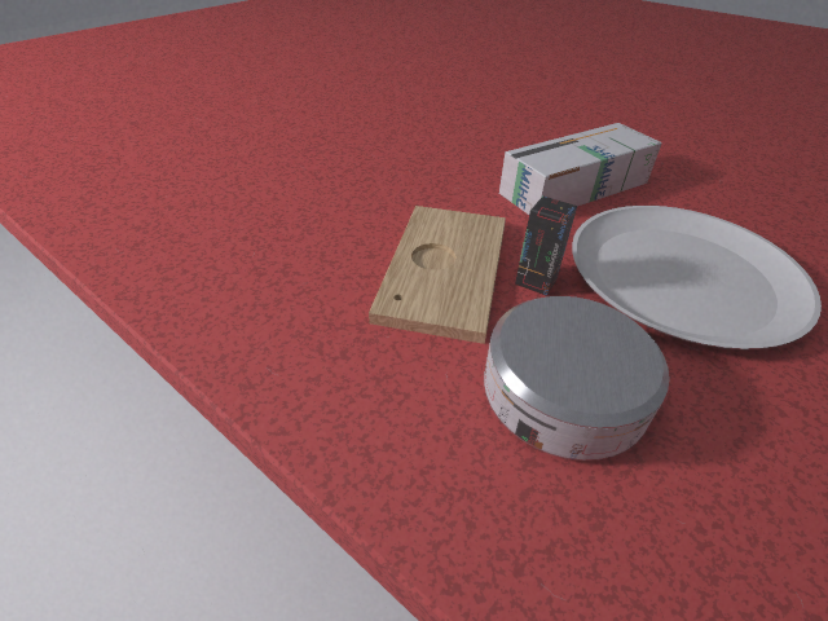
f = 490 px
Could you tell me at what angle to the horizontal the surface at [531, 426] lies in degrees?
90 degrees
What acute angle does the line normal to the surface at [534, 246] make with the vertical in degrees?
90 degrees
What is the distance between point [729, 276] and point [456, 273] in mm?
189 millimeters
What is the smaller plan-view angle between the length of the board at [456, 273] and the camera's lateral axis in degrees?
77 degrees
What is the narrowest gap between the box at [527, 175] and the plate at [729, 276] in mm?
29 millimeters
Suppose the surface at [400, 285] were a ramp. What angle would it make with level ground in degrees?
0 degrees
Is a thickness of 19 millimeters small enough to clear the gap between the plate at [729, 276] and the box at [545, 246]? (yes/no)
No
